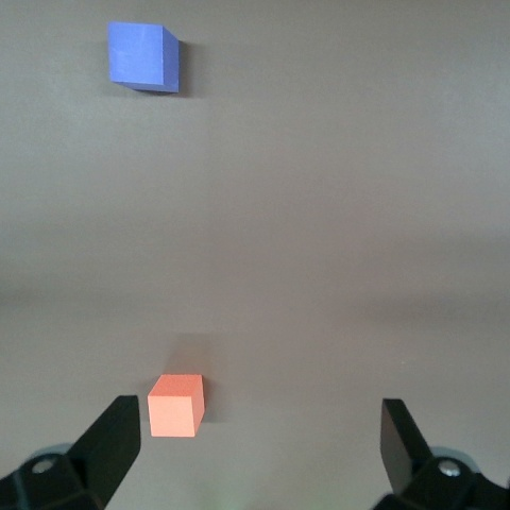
If the photo is trimmed a little at a time from the top, which of the blue block at <143, 50> or the orange block at <176, 395> gets cut off first?
=> The blue block
Which way should the orange block at <176, 395> be pushed to move it toward the nearest side edge of the photo, left or right?
=> Left
Cropping away the upper part of the picture bit by bit, which of the blue block at <143, 50> or the orange block at <176, 395> is the last to remain?
=> The orange block
